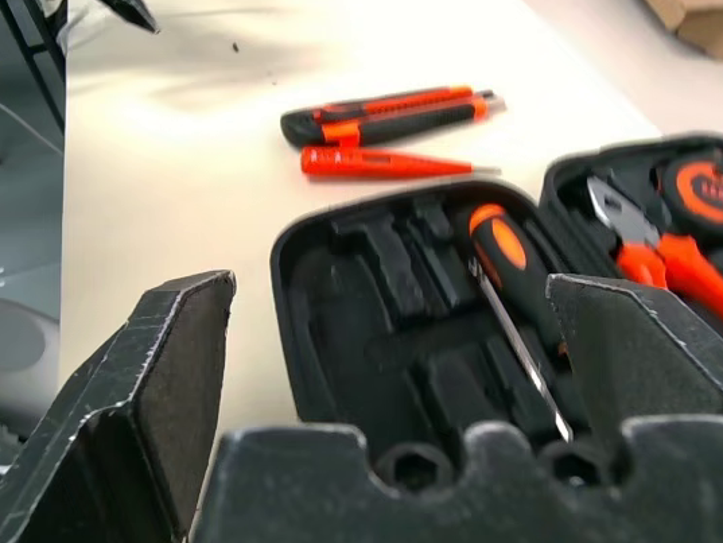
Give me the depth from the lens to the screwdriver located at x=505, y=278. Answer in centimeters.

24.6 cm

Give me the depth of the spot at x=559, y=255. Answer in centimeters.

25.2 cm

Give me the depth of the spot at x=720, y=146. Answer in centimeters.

29.6 cm

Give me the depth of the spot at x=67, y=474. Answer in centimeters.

5.3 cm

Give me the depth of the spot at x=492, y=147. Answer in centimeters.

33.4 cm

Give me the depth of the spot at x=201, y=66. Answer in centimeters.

39.3 cm

